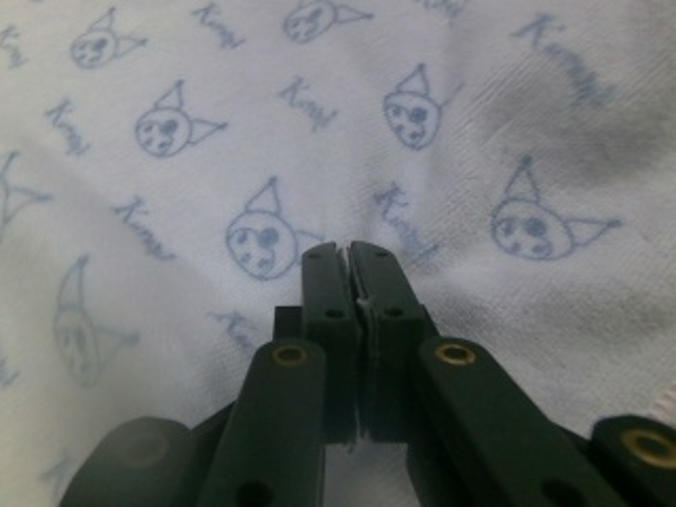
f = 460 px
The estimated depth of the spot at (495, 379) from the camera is 0.07 meters.
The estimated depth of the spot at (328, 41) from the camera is 0.15 meters.
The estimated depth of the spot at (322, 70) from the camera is 0.15 meters.
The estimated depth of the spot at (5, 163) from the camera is 0.16 meters.
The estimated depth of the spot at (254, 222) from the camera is 0.13 meters.
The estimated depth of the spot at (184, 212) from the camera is 0.14 meters.
